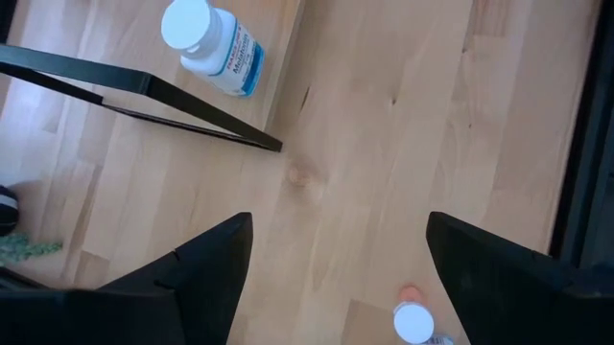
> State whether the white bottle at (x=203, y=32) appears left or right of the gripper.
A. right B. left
B
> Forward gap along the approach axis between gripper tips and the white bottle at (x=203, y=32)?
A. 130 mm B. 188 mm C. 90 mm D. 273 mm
A
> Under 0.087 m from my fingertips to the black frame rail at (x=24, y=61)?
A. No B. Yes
A
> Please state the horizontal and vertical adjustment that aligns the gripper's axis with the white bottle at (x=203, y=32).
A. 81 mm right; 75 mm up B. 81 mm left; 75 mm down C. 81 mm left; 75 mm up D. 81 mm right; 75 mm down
C
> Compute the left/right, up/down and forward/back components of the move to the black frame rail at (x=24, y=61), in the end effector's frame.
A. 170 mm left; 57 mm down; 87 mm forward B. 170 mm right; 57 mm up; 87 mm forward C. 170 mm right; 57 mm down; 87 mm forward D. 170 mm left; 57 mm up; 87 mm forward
D
